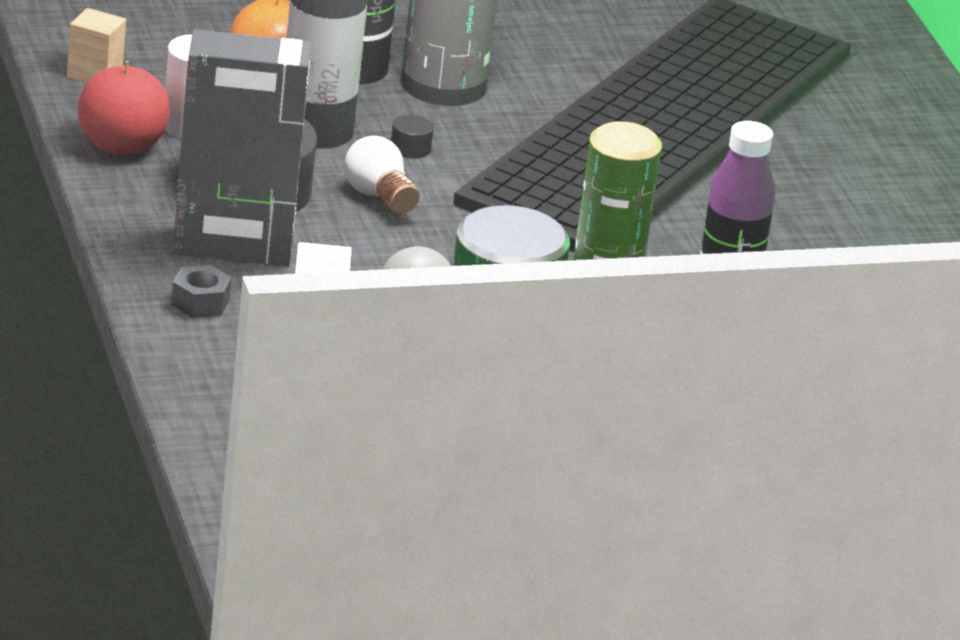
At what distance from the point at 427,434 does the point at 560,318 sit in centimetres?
11.4

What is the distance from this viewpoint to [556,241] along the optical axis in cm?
326.8

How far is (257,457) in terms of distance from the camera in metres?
2.75

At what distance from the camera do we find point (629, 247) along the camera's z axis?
127.27 inches

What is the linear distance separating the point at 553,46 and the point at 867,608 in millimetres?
808

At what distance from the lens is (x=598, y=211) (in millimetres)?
3219

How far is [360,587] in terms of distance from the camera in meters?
2.83

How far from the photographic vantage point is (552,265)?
108.29 inches

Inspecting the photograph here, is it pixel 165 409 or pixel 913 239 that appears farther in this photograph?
pixel 913 239

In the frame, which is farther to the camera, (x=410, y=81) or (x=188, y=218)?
(x=410, y=81)

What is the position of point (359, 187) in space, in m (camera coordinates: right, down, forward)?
(-0.092, -0.102, 3.351)

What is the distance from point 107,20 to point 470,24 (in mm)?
288

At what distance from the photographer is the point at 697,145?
3.46m

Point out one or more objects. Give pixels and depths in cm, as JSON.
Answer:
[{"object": "bulb", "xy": [380, 173], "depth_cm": 333.2}, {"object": "box", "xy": [241, 147], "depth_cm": 321.2}]

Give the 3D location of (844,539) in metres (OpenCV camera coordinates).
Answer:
(0.243, 0.146, 2.912)

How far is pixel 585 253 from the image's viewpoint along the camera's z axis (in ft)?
10.64

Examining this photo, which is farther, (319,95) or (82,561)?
(82,561)

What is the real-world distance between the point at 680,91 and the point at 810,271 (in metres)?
0.76
